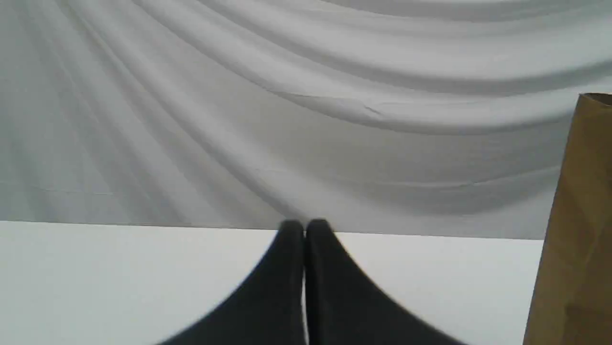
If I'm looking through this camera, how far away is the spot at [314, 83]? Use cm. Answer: 112.2
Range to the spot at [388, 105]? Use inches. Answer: 44.4
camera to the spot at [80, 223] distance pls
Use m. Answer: 1.230
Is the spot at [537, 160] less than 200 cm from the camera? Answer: Yes.
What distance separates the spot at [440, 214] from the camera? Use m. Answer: 1.219
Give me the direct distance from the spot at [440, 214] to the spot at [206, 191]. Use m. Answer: 0.659
